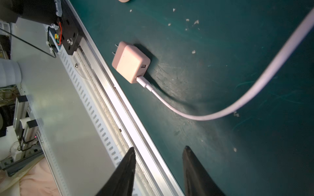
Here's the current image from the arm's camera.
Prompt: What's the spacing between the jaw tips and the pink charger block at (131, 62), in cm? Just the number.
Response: 11.3

